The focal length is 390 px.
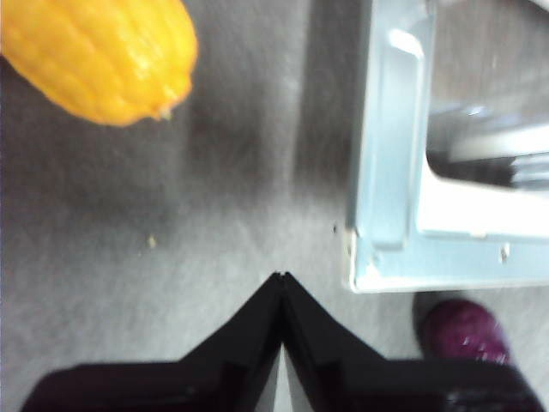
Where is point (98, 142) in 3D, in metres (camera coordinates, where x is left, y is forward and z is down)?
(0.065, 0.139, -0.023)

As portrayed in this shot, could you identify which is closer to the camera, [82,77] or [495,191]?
[82,77]

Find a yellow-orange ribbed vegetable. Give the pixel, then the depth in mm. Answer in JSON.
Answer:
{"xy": [103, 57], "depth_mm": 103}

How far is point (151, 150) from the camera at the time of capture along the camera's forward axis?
14.8 centimetres

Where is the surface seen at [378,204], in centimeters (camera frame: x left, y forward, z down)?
(-3.3, 13.2, -0.1)

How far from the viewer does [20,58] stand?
101 mm

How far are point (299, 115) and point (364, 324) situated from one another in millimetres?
114

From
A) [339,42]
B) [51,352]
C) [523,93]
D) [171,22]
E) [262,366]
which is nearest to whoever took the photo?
[262,366]

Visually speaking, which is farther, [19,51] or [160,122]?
[160,122]

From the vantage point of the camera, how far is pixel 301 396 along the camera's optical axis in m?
0.091

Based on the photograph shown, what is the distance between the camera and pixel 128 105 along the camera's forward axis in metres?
0.111

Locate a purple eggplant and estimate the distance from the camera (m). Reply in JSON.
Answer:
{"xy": [467, 330], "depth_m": 0.195}

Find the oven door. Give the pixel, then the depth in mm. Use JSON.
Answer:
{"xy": [403, 172], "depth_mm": 138}

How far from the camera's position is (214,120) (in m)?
0.158

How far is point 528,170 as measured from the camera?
0.850 ft

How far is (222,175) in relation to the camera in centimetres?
16.2

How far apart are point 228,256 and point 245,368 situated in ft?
0.313

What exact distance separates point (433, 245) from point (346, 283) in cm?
4.1

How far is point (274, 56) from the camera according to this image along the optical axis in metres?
0.169

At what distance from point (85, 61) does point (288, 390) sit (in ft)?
0.525
